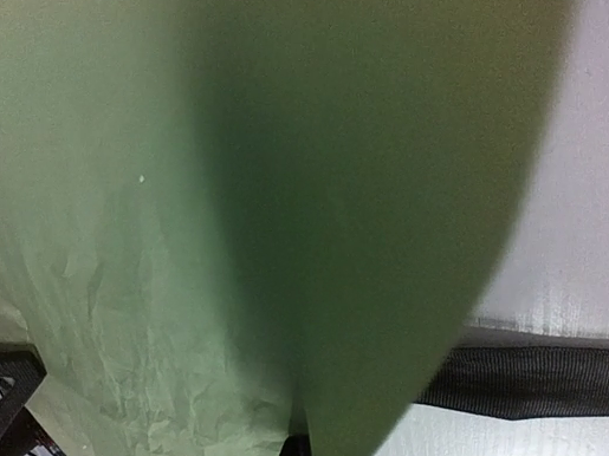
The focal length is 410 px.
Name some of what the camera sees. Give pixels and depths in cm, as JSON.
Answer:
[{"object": "paper", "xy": [177, 200], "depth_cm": 11.5}]

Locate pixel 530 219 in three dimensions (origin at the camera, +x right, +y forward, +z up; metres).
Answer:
(0.053, 0.085, 0.003)

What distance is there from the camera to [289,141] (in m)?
0.099

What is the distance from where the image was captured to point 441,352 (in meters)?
0.107

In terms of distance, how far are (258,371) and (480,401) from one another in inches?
2.74

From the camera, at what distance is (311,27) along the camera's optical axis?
8.7cm

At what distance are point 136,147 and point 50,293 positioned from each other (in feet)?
0.263

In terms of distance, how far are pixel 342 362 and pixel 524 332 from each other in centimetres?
5.3

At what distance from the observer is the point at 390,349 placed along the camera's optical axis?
11.1cm

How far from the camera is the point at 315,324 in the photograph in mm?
114

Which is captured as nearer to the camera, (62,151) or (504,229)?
(504,229)

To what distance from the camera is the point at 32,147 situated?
0.137m

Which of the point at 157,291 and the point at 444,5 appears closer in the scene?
the point at 444,5

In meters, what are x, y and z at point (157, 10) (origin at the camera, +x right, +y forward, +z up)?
(-0.041, 0.099, 0.062)

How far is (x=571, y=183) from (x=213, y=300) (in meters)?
0.103

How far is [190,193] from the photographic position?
4.45 inches

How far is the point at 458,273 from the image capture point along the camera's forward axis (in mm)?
97

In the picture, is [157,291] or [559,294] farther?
[157,291]
